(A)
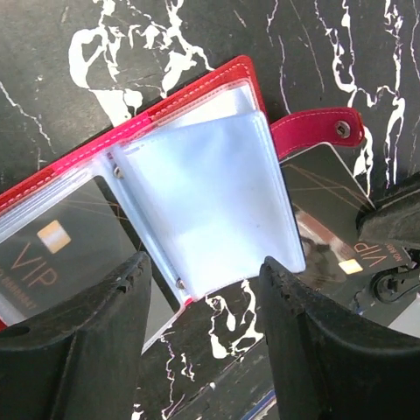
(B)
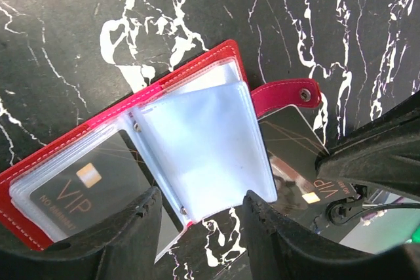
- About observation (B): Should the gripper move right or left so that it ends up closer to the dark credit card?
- Right
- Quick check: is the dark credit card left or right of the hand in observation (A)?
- Right
